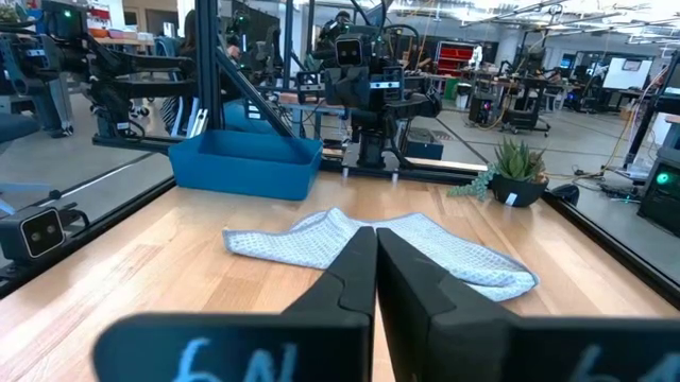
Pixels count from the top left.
<question>Give me the range from the camera to the point at <528, 297>. No need to be exact.</question>
<answer>0.4 m.</answer>
<question>From the camera, how far is the point at <458, 51>? No need to be exact.</question>
<answer>4.4 m.</answer>
<question>How far is the point at <592, 104> from the point at <41, 151>? No need to be exact.</question>
<answer>5.8 m.</answer>
<question>From the camera, how far is the point at <41, 151>? No need to be exact.</question>
<answer>2.6 m.</answer>
<question>closer one? the point at <599, 189> / the point at <174, 70></question>
<answer>The point at <174, 70>.</answer>
<question>Nearer to camera: the point at <140, 81>, or the point at <592, 104>?</question>
<answer>The point at <140, 81>.</answer>
